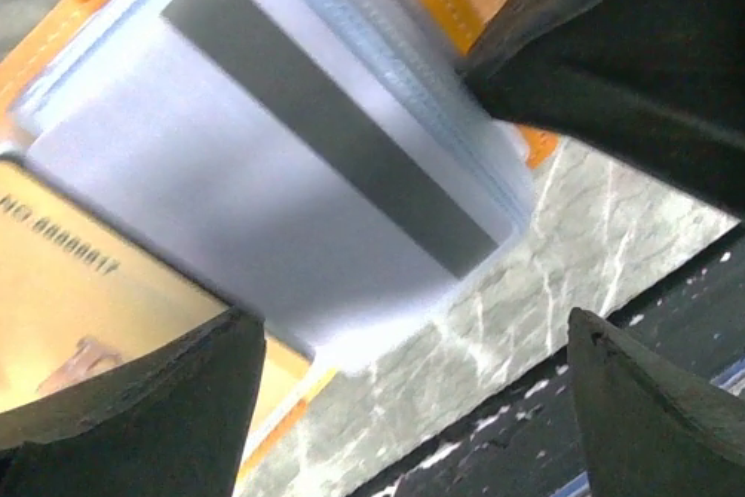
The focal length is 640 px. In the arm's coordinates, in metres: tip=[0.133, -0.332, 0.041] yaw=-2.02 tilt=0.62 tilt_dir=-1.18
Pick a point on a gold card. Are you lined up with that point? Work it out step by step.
Gold card: at (8, 300)
Going straight down, the gripper lands at: (402, 305)
Gap right in the image ≈ -0.080 m
Gap up in the image ≈ 0.015 m
Image right, in the arm's axes = (cos(yaw), sin(yaw)) = (cos(-2.02), sin(-2.02)) = (-0.434, -0.901)
Image up, in the arm's axes = (-sin(yaw), cos(yaw)) = (0.901, -0.434)
Move = gap right * image right + gap up * image up = -0.080 * (-0.434, -0.901) + 0.015 * (0.901, -0.434) = (0.048, 0.066) m
New position = tip + move = (0.133, -0.332) + (0.048, 0.066) = (0.181, -0.266) m
Distance to move = sqrt(0.048^2 + 0.066^2) = 0.082 m
Lined up (within 0.02 m)? 0.082 >= 0.02, so no
